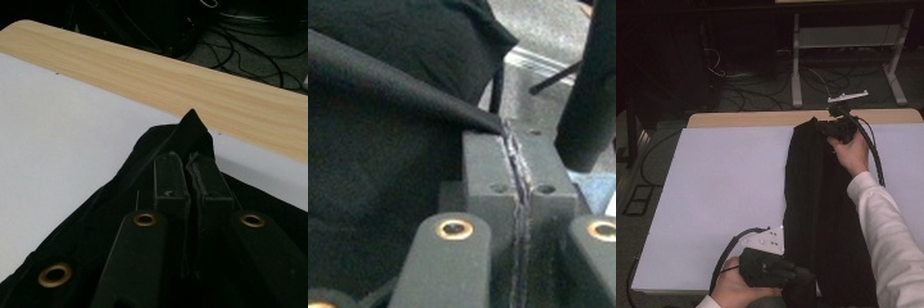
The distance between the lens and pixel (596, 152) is 548 millimeters.
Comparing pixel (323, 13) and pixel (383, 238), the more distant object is pixel (323, 13).
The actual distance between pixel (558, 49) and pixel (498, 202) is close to 1535 millimeters.
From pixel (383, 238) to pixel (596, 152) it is 406 millimeters.
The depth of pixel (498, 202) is 87 millimeters.
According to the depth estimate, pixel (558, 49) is 1540 millimeters from the camera.
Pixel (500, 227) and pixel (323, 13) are 203 millimeters apart.
